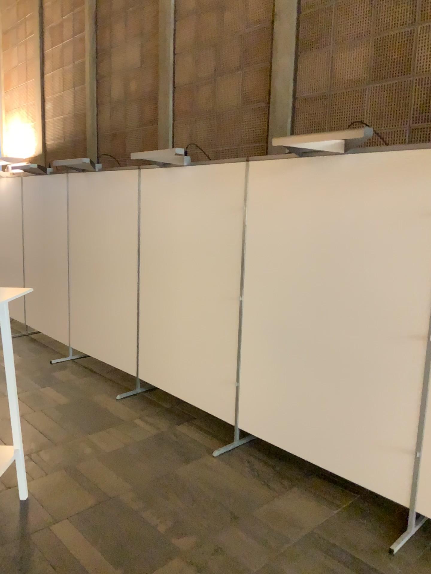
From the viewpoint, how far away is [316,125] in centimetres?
294

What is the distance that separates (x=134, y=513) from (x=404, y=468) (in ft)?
4.67

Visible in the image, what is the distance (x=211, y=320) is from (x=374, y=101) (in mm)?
1749

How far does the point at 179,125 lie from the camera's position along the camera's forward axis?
152 inches

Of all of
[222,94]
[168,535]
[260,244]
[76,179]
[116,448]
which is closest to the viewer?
[168,535]

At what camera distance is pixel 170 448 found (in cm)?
322

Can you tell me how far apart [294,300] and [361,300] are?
1.45 feet

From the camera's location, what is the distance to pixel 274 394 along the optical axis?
3021mm

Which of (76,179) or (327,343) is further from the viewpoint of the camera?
(76,179)

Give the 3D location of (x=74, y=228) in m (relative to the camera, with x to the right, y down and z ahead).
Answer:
(-1.43, -0.53, 4.84)

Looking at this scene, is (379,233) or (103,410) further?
(103,410)

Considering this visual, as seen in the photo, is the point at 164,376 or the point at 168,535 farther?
the point at 164,376

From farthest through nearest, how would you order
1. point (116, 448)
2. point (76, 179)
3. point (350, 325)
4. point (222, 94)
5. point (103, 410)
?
point (76, 179) → point (103, 410) → point (222, 94) → point (116, 448) → point (350, 325)

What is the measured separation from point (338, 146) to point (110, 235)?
8.25 feet

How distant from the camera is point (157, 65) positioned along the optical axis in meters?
4.01

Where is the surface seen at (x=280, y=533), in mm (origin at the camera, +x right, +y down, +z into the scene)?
(334, 1281, 2406)

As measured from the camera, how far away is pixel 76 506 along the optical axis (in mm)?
2566

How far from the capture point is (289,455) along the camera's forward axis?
9.97 ft

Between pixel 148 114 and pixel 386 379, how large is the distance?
300 cm

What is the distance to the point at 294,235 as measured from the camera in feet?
9.22

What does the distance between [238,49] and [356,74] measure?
1.02 metres

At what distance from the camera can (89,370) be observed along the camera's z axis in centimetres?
469

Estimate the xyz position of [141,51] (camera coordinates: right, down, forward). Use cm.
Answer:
(-64, -201, 416)
